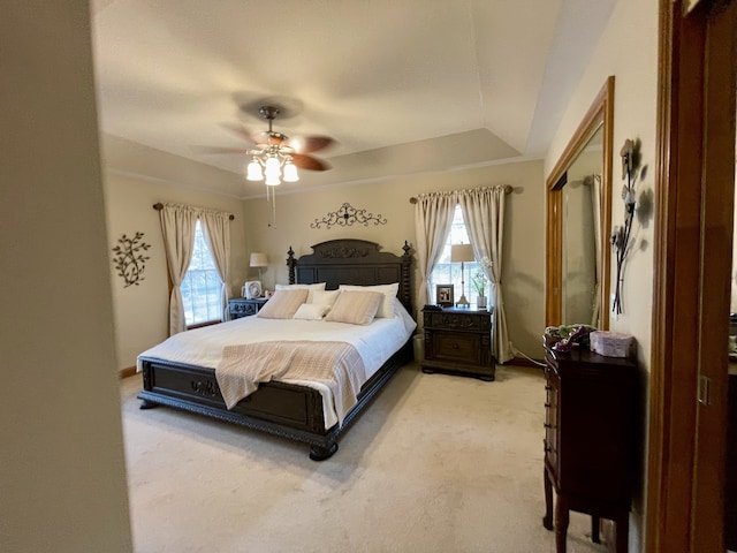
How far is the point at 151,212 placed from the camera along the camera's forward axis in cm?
415

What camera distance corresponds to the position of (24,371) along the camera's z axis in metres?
0.55

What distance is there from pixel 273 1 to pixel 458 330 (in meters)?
3.24

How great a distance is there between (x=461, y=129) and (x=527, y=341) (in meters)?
2.62

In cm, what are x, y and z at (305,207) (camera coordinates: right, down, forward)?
(-101, -110, 501)

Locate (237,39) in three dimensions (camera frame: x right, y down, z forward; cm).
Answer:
(-77, -139, 183)

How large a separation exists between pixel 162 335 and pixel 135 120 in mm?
2761

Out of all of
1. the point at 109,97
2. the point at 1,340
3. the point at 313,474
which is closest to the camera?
the point at 1,340

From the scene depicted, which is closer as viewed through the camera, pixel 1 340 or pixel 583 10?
pixel 1 340

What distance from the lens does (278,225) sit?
5.27 meters

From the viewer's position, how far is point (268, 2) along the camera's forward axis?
1.57 metres

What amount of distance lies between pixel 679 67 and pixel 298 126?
2.75 m

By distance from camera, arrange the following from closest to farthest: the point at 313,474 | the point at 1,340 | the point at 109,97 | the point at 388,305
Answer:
the point at 1,340 → the point at 313,474 → the point at 109,97 → the point at 388,305

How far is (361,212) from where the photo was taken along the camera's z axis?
463cm

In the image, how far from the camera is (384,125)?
3.10 m

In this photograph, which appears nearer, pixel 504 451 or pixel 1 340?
pixel 1 340

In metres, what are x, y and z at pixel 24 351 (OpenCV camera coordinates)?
(-0.61, 0.13, 0.55)

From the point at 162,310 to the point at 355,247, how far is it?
280cm

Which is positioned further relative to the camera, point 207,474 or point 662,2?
point 207,474

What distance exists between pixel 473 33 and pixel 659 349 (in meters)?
1.84

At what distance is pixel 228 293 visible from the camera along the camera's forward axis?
5.17m

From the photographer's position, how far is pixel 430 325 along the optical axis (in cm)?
375

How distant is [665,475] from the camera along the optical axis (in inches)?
40.6
